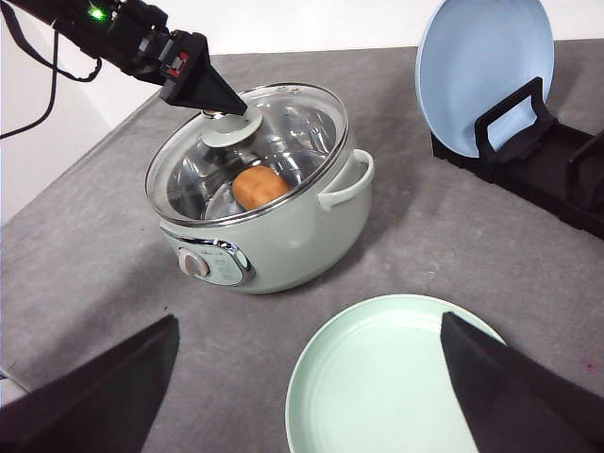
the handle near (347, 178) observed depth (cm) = 43.2
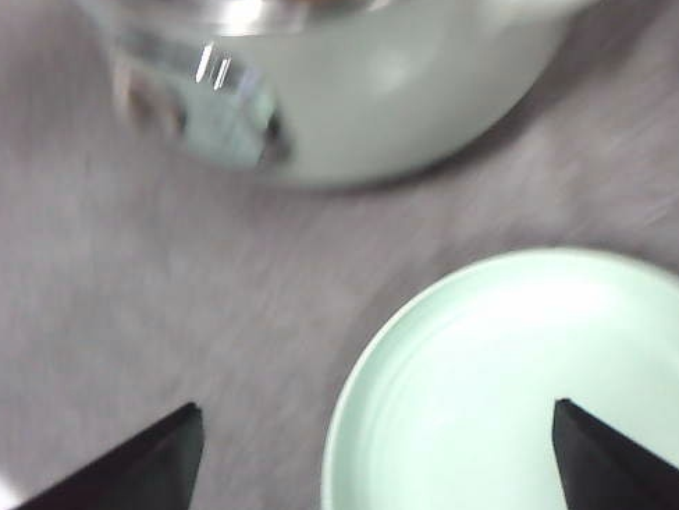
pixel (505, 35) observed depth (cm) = 25.8
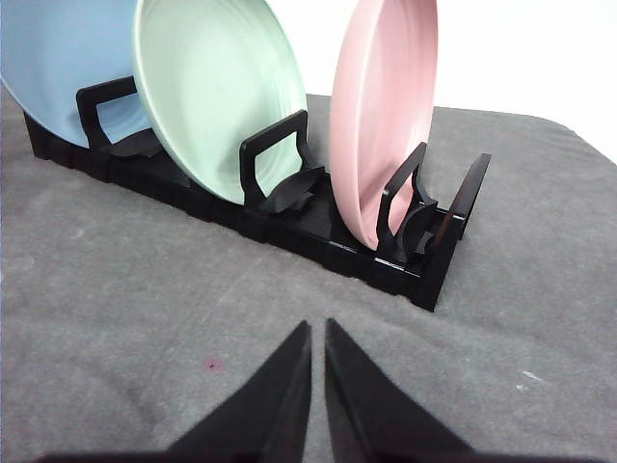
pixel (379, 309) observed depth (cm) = 30.4
